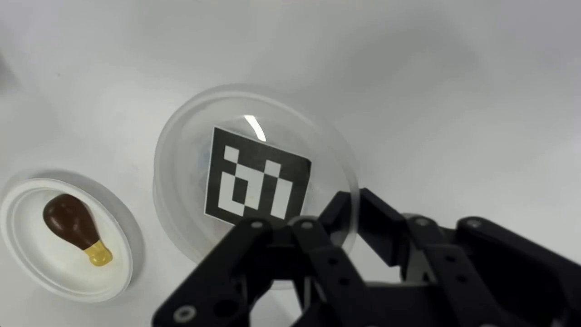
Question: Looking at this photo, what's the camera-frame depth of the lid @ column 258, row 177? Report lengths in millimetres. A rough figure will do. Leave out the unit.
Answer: 179

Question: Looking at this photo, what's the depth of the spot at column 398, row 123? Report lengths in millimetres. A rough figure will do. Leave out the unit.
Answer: 256

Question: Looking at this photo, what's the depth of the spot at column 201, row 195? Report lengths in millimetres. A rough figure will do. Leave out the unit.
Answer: 191

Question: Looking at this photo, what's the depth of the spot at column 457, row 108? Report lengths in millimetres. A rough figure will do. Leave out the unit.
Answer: 244

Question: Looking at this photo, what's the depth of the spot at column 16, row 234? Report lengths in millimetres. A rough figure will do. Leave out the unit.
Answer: 361

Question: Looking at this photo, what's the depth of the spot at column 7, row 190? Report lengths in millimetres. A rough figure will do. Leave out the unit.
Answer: 356

